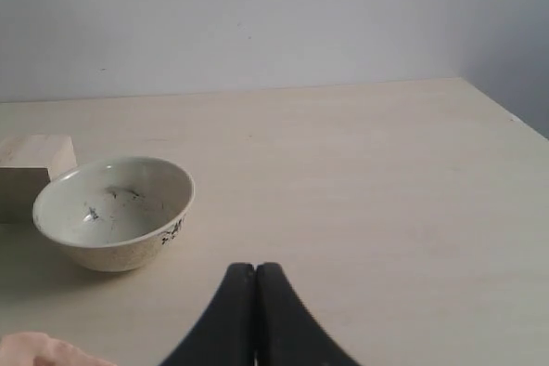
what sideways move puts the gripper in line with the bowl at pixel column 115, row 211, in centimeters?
12.3 cm to the left
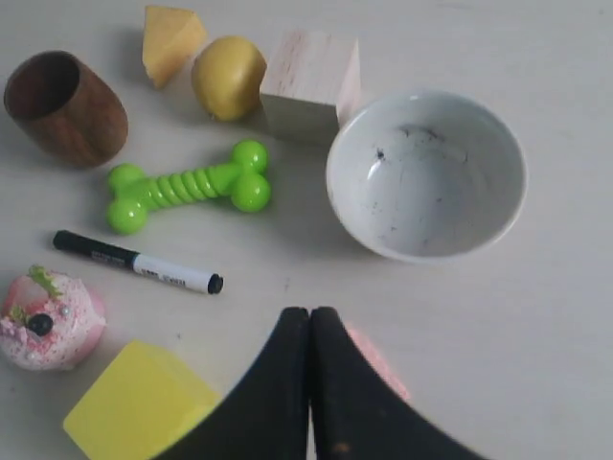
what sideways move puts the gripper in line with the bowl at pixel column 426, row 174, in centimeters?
9.4 cm to the right
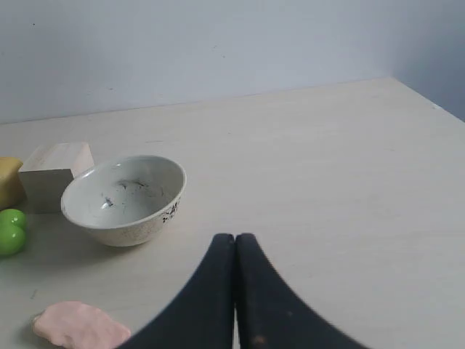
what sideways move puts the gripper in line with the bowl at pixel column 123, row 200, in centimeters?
12.5 cm to the left
